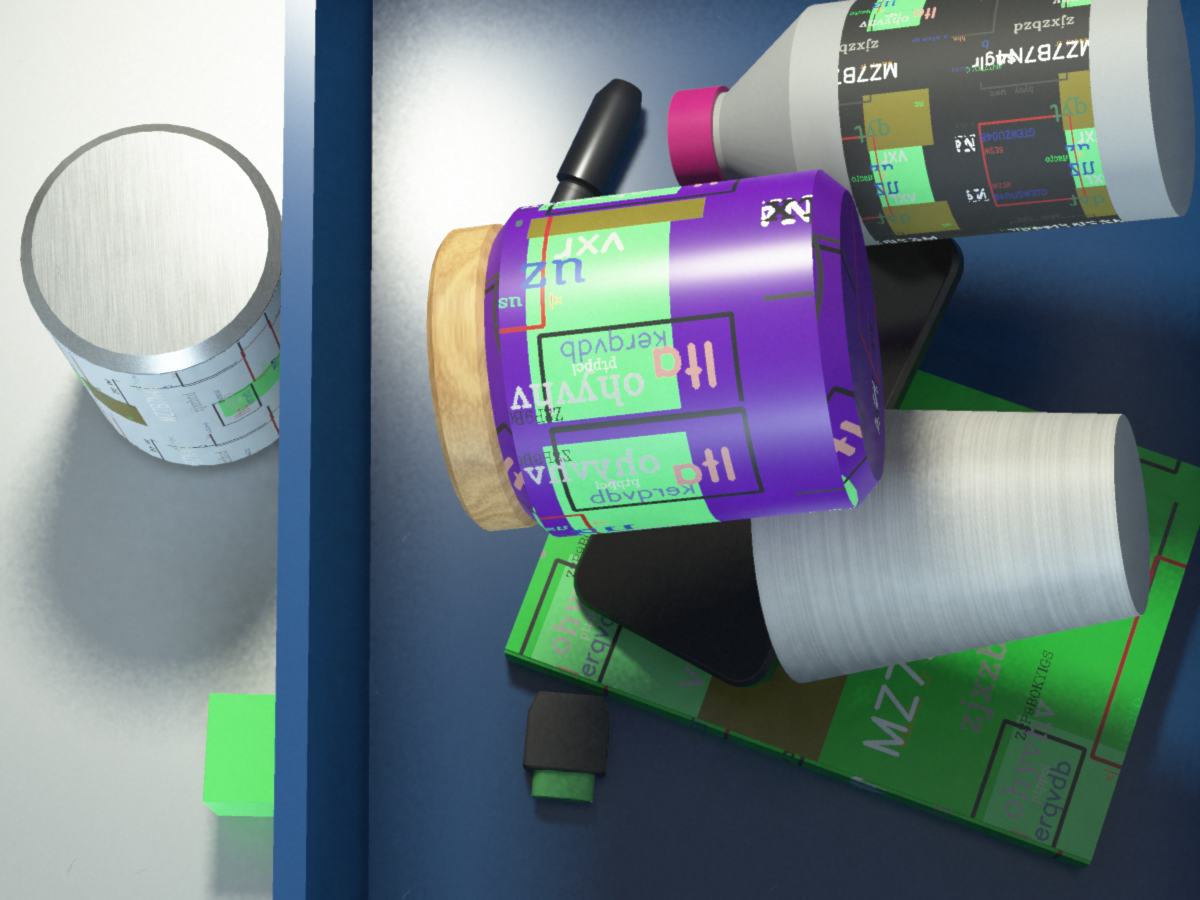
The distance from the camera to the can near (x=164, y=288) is 767 mm.
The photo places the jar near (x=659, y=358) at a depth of 666 mm.
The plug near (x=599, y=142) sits 874 mm from the camera.
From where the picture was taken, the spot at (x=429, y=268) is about 881 mm away.
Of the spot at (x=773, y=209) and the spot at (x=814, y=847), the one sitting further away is the spot at (x=814, y=847).
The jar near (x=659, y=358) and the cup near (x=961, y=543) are 105 mm apart.
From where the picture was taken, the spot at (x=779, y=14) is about 902 mm away.
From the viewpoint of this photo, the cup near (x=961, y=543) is 718 mm away.
